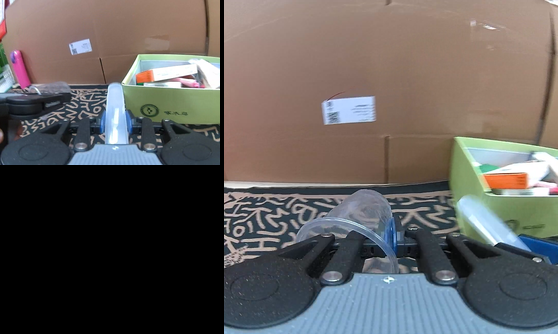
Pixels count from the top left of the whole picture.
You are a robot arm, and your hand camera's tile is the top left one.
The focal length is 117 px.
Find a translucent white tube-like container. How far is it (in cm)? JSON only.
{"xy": [115, 108], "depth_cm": 12.8}
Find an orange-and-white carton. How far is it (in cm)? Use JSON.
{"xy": [166, 73], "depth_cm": 20.2}
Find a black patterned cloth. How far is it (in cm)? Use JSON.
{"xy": [83, 105], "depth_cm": 32.6}
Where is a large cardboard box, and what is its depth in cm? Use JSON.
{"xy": [115, 29], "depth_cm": 28.9}
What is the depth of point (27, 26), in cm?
32.8
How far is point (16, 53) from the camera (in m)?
0.404
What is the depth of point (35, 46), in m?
0.369
